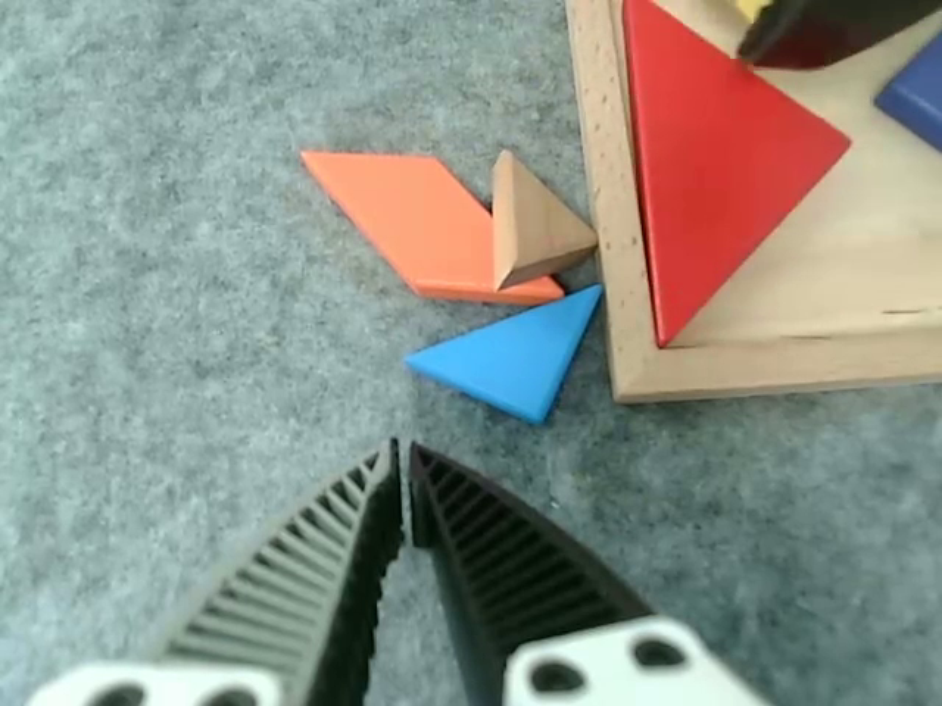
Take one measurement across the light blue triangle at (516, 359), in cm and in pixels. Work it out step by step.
Real size ≈ 2.5 cm
Endpoints: (501, 319), (540, 422)
Size in the image = sqrt((540 - 501)^2 + (422 - 319)^2) = 110 px
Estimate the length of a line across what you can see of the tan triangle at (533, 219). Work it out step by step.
Real size ≈ 2.0 cm
Endpoints: (493, 220), (580, 218)
Size in the image = sqrt((580 - 493)^2 + (220 - 218)^2) = 87 px
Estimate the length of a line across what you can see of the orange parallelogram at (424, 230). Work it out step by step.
Real size ≈ 2.6 cm
Endpoints: (390, 264), (467, 189)
Size in the image = sqrt((467 - 390)^2 + (264 - 189)^2) = 107 px
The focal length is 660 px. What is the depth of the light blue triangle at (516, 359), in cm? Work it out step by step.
Distance from the camera = focal length * real size / size in the image = 660 * 2.5 / 110 = 15.0 cm
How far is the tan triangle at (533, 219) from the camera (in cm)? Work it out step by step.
Distance from the camera = focal length * real size / size in the image = 660 * 2.0 / 87 = 15.2 cm
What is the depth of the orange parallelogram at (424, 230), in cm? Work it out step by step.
Distance from the camera = focal length * real size / size in the image = 660 * 2.6 / 107 = 16.0 cm
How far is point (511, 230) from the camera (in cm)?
14.8
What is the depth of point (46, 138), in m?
0.18
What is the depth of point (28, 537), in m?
0.16
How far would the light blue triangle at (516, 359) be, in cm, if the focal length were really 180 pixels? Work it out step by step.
Distance from the camera = focal length * real size / size in the image = 180 * 2.5 / 110 = 4.1 cm
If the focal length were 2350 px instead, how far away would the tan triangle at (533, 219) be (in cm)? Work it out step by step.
Distance from the camera = focal length * real size / size in the image = 2350 * 2.0 / 87 = 54.0 cm
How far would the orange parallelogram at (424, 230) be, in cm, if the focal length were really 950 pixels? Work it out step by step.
Distance from the camera = focal length * real size / size in the image = 950 * 2.6 / 107 = 23.1 cm
